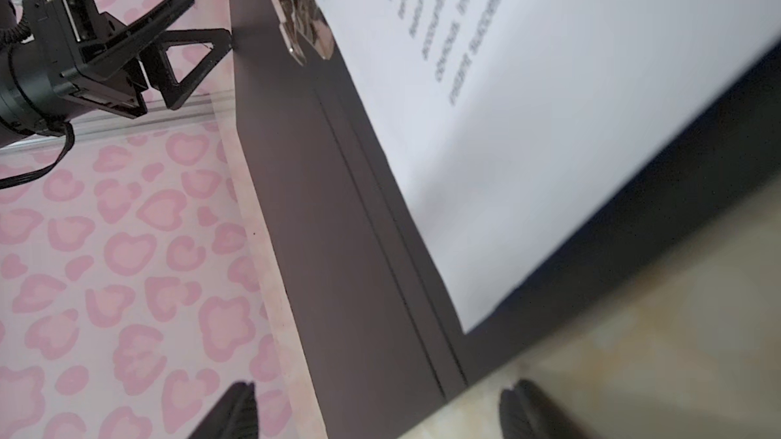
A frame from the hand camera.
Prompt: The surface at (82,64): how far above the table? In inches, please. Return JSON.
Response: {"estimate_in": 4}

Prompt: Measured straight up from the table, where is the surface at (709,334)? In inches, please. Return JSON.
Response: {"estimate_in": 0}

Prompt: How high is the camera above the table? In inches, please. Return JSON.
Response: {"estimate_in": 2}

